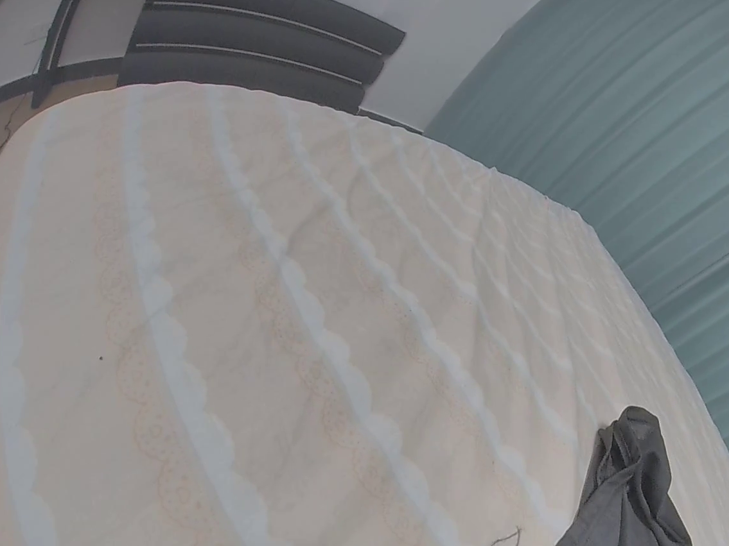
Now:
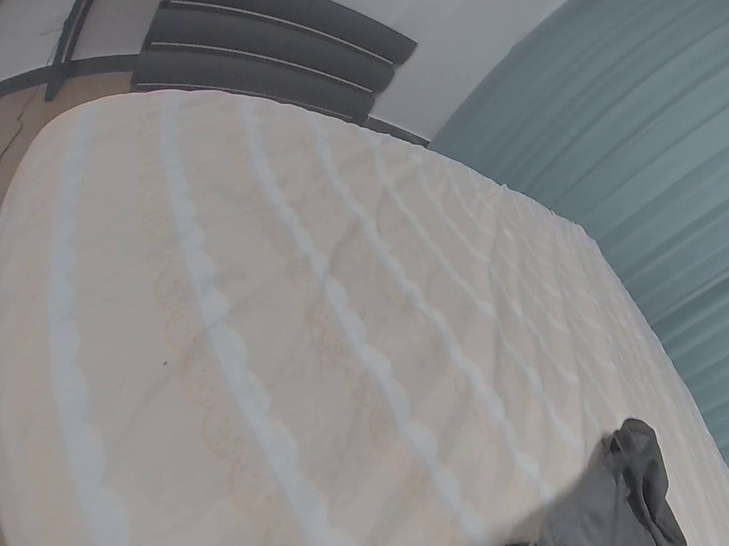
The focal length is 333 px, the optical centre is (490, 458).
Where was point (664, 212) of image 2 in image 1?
[663, 197]
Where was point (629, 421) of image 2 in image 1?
[629, 409]
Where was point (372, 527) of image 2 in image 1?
[320, 535]
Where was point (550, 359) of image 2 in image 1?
[540, 344]
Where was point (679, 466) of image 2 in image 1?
[682, 457]
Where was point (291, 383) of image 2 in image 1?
[232, 374]
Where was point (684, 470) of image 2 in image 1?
[687, 461]
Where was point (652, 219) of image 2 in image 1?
[651, 205]
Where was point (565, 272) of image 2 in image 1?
[559, 256]
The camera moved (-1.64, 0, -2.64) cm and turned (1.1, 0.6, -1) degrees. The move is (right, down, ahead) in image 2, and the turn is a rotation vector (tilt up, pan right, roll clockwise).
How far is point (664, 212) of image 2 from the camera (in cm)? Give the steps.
Same point in image 1: (663, 197)
Lens distortion: too large to triangulate
Depth by eye ≈ 116.4 cm
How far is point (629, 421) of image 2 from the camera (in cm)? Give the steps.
Same point in image 1: (629, 409)
Lens distortion: small
Corrected for the turn = (629, 409) rotated by (-1.1, -0.6, 1) degrees = (625, 418)
Shift in x = 625 − 629 = -4 px, too small to triangulate
Depth by eye ≈ 34.8 cm
